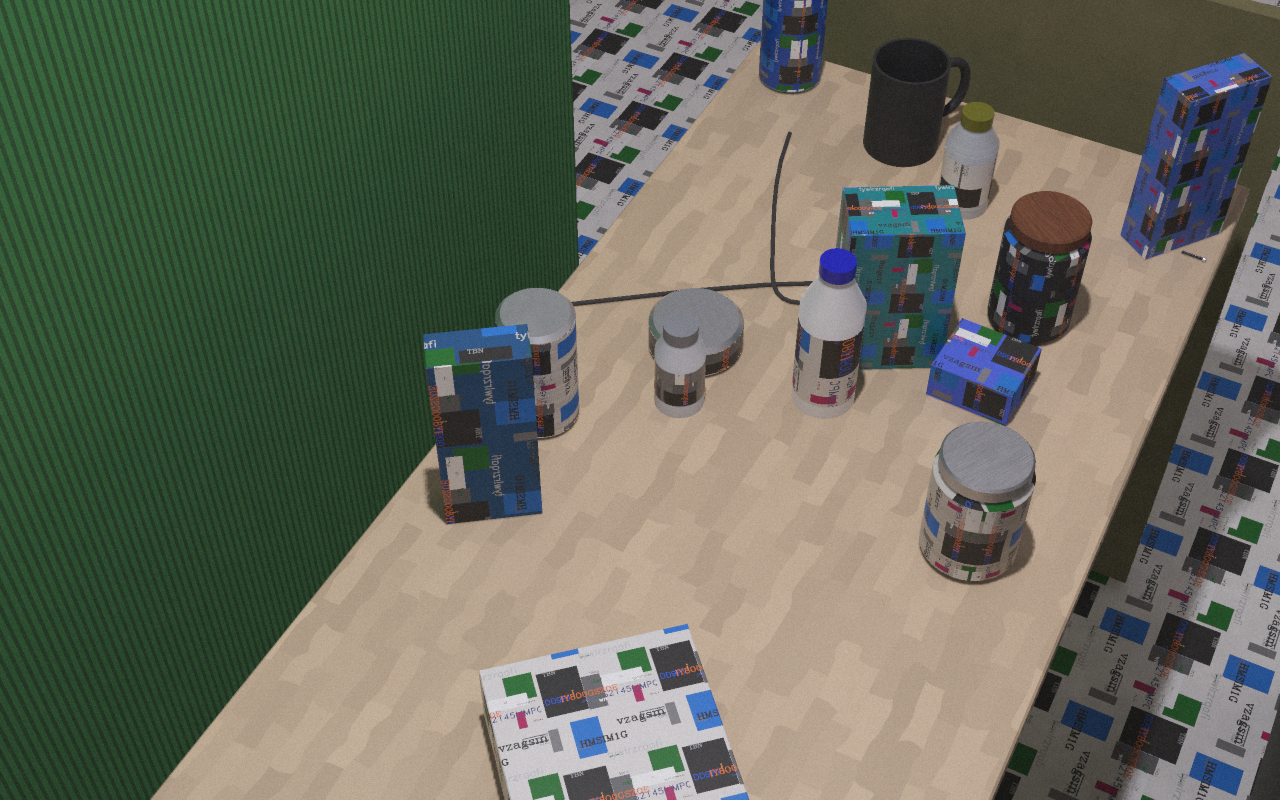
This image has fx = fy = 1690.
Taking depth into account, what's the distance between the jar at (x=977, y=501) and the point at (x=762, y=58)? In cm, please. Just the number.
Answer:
67
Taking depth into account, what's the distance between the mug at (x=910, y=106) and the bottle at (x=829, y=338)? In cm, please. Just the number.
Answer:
36
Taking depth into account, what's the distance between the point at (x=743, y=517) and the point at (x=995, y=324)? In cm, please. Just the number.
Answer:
32
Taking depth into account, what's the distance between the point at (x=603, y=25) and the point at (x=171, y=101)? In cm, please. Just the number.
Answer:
188
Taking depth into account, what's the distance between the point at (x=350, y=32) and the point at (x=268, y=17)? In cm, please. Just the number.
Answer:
13
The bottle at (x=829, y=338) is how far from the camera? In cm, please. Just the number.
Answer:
139
